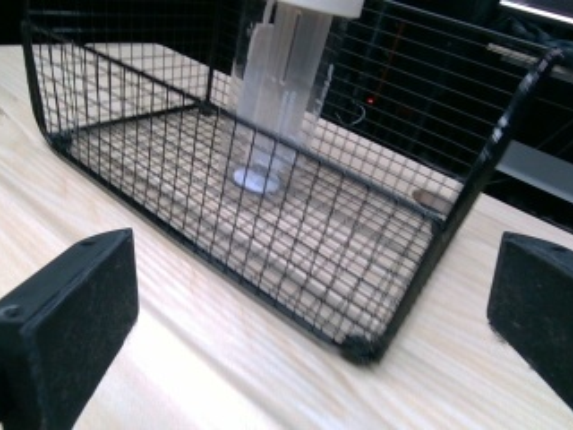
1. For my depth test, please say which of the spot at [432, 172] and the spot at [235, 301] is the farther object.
I think the spot at [432, 172].
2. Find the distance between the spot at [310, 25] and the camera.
Somewhere near 244 mm.
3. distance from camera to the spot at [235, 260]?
About 267 mm from the camera.
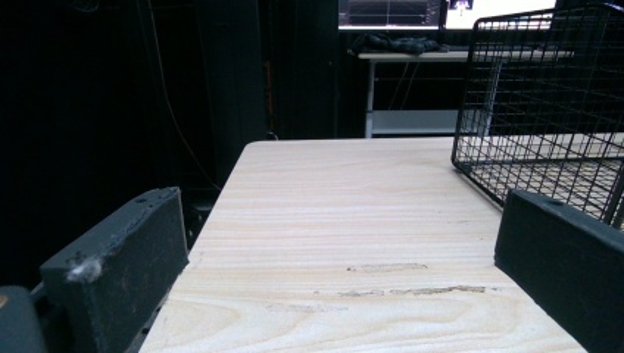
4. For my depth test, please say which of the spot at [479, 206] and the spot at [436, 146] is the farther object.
I think the spot at [436, 146].
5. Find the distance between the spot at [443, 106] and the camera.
Somewhere near 1969 mm.
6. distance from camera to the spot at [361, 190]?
About 339 mm from the camera.
